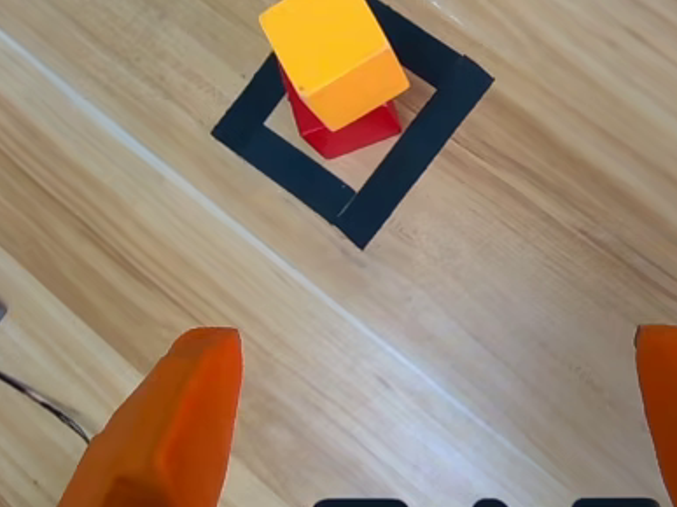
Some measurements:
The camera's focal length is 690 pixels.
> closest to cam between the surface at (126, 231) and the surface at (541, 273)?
the surface at (541, 273)
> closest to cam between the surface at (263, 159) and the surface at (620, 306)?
the surface at (620, 306)
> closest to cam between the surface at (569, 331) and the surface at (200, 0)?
the surface at (569, 331)
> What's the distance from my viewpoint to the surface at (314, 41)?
approx. 10.4 inches
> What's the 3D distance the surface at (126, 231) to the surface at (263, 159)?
approx. 3.2 inches
